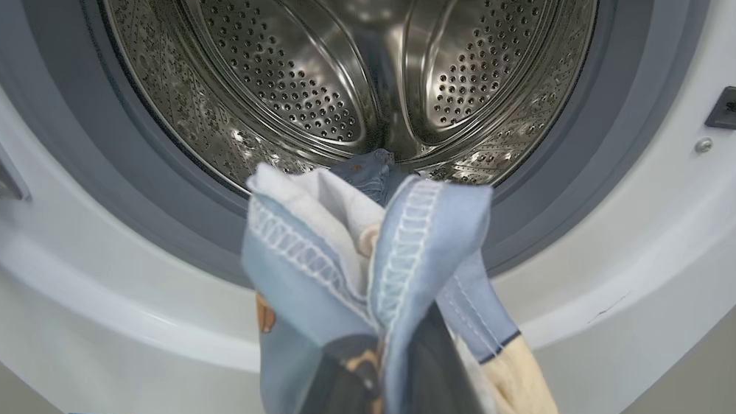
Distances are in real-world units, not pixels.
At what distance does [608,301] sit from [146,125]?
0.326m

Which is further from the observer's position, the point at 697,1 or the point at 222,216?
the point at 222,216

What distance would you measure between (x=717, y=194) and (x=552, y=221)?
95mm

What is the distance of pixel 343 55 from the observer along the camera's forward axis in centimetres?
46.9

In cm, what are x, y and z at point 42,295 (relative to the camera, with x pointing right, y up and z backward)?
(-20.0, -5.5, -22.8)

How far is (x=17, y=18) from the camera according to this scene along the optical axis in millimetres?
145

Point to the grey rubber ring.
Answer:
[76, 144]

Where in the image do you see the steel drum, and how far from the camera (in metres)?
(284, 63), 0.470 metres

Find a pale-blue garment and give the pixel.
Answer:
(313, 269)

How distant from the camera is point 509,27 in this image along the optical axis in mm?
393

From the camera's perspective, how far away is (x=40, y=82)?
162mm

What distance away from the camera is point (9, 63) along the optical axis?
155mm

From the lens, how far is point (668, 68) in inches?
5.78

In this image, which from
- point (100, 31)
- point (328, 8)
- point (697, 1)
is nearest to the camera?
point (697, 1)

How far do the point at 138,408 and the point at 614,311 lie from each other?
1.349 ft

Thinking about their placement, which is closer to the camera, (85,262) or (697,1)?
(697,1)

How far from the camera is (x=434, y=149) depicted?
0.492 metres

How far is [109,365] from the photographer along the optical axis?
0.281 m

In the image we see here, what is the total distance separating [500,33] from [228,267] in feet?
1.243

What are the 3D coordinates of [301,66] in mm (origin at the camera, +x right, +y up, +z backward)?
(-85, 182, -473)
